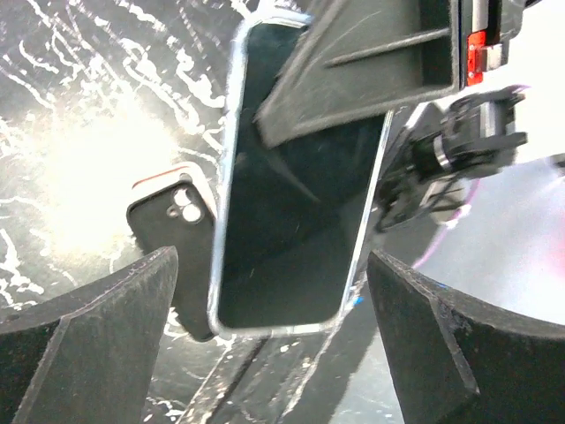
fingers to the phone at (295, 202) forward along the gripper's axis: 2.3 cm
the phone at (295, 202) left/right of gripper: right
